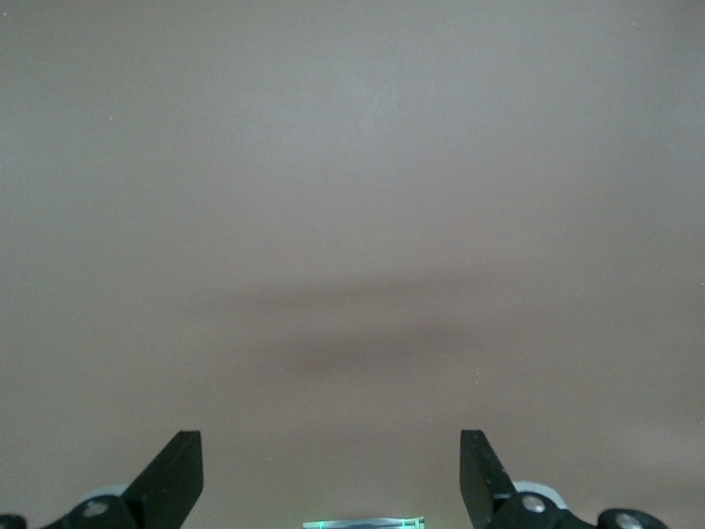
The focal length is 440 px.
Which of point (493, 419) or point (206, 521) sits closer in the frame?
point (493, 419)

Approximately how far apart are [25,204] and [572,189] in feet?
2.462

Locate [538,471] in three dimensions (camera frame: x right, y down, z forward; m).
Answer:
(0.290, 0.324, 0.671)

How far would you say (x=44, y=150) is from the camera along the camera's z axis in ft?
1.951

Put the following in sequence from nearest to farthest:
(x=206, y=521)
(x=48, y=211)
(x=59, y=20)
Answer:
1. (x=59, y=20)
2. (x=48, y=211)
3. (x=206, y=521)

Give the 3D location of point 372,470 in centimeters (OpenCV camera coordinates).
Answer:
(3.2, 32.1, 67.6)

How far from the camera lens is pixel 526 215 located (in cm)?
59.8

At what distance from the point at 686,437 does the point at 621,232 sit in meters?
0.344

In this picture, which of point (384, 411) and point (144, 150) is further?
point (384, 411)

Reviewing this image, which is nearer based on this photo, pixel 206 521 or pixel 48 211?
pixel 48 211

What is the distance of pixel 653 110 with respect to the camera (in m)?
0.569

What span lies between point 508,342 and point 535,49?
39.7 centimetres

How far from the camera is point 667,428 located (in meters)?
0.654

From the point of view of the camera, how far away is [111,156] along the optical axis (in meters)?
0.595

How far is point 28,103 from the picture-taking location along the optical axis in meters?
0.584

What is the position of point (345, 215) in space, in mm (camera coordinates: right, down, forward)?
(-9, -66, 603)

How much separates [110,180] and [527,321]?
61.6 centimetres

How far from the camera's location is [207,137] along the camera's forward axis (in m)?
0.588

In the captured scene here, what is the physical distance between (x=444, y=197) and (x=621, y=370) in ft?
1.227

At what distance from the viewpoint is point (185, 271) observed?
62.3 cm

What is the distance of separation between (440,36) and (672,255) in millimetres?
440

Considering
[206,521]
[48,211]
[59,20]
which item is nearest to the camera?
[59,20]

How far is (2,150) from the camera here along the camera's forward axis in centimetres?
59.6
